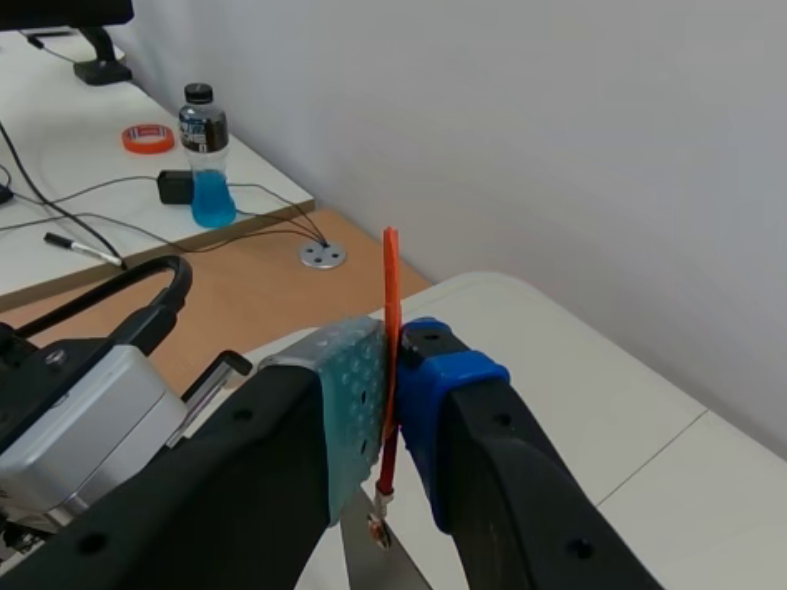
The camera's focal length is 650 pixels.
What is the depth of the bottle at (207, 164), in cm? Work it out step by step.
Actual size ≈ 22.7 cm
Endpoints: (198, 83), (214, 226)
Apparent size = √((214 − 198)² + (226 − 83)²) = 144 px
Depth = focal length × actual size ÷ apparent size = 650 × 22.7 ÷ 144 = 102.5 cm
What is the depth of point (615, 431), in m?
0.548
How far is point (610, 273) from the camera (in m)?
0.775
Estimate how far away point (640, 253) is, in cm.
73.4
